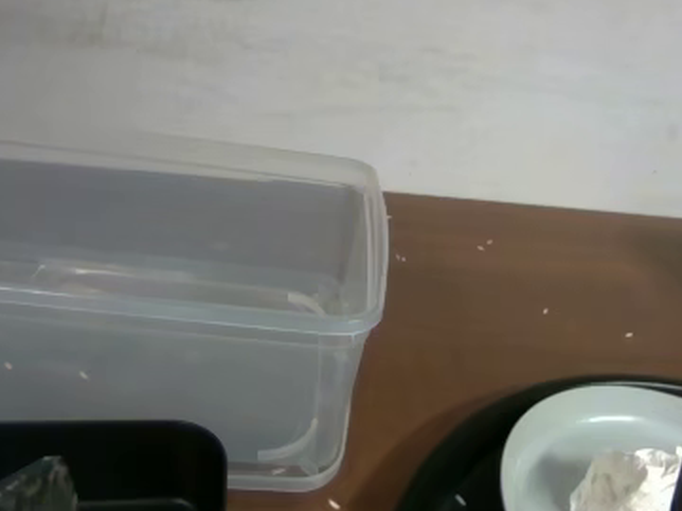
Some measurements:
nearest pick (the point at column 323, row 500, the point at column 681, row 299):
The point at column 323, row 500.
the white wall near column 434, row 42 camera distance:
22 inches.
